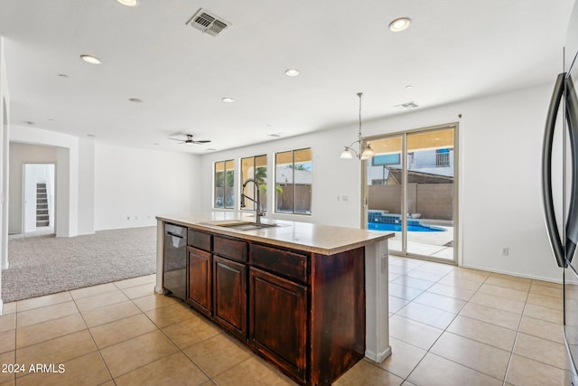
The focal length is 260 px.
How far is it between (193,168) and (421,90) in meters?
8.98

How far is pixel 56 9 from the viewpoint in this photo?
218 cm

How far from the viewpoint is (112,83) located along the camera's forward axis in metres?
3.69

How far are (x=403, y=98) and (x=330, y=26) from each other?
2300mm

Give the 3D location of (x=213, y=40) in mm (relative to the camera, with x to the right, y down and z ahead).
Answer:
(-762, -1542, 2645)

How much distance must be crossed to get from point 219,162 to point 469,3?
9.00 m

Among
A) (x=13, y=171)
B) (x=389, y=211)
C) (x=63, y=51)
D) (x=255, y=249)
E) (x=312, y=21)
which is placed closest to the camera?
(x=255, y=249)

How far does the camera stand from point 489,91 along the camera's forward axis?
3947 millimetres

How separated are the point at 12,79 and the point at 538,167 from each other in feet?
24.2

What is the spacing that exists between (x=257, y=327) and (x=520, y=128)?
4.56 m

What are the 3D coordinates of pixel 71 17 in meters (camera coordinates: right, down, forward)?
(-1.90, -1.53, 2.29)

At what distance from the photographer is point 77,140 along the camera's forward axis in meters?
7.29

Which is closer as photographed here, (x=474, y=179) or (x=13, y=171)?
(x=474, y=179)

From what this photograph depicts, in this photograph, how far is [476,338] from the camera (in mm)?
2234

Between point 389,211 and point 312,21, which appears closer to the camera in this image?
point 312,21

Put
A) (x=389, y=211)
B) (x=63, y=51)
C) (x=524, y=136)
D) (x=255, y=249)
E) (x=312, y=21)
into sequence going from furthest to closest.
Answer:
1. (x=389, y=211)
2. (x=524, y=136)
3. (x=63, y=51)
4. (x=312, y=21)
5. (x=255, y=249)

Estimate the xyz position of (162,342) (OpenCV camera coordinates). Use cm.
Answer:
(-105, 123, 216)

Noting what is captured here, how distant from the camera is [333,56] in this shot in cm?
295

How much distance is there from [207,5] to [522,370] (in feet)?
11.9

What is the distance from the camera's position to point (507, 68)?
3217mm

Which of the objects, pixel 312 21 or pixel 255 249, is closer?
pixel 255 249

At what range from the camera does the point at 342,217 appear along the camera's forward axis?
19.9 feet

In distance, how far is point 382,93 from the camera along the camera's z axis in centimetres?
403
